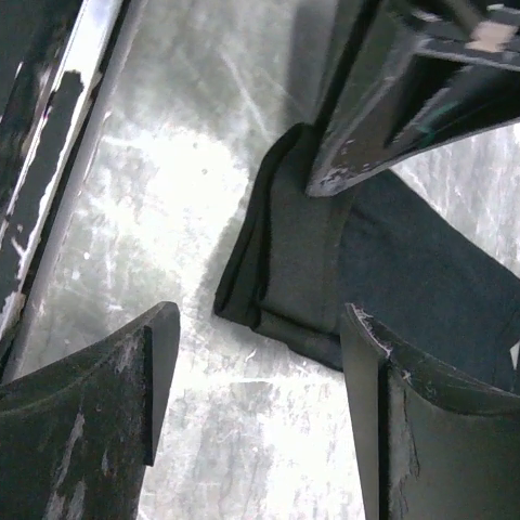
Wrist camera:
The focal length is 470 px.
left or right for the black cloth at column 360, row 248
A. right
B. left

A. right

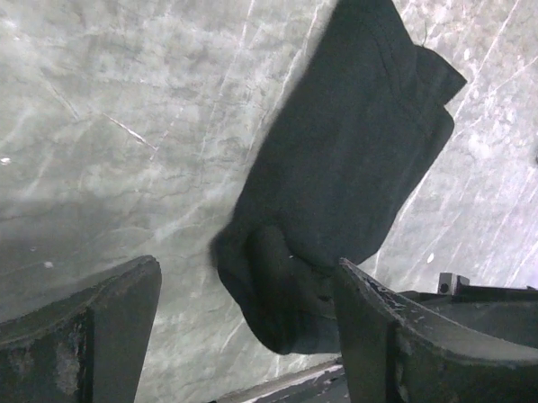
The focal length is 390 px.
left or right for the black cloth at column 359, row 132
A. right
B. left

A. right

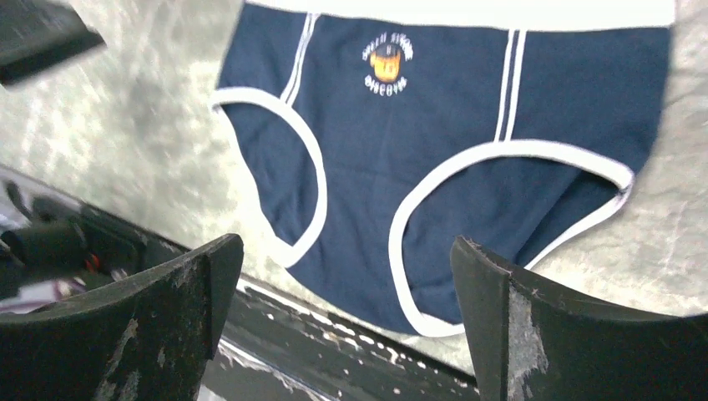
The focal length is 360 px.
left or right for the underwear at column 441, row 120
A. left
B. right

B. right

